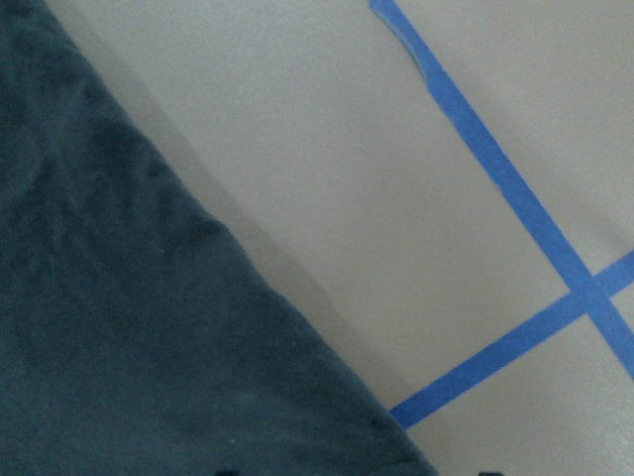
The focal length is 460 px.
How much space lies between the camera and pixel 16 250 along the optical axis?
191 mm

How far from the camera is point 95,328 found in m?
0.188

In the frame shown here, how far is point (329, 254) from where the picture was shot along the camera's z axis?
185 mm

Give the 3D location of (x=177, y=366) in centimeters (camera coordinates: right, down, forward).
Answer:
(-5.6, 5.2, 18.4)

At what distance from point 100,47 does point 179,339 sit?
13.0 centimetres

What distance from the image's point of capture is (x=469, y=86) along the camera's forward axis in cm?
18.1

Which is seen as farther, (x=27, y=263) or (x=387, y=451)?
(x=27, y=263)

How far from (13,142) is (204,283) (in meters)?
0.103

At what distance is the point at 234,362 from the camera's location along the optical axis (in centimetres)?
18.1

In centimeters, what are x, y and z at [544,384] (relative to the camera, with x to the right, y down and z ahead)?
(8.7, 5.7, 17.5)

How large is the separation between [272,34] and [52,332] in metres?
0.154

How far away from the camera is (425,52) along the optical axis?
7.20 inches

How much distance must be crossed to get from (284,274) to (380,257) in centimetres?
3.9

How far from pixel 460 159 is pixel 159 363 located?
145 millimetres

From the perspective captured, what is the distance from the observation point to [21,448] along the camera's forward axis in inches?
7.36

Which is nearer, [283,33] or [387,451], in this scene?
[387,451]

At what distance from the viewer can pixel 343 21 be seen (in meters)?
0.187

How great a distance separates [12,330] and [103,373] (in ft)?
0.143

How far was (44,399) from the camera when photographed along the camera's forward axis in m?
0.188

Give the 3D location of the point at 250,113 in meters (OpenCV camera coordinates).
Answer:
(-0.028, -0.051, 0.190)
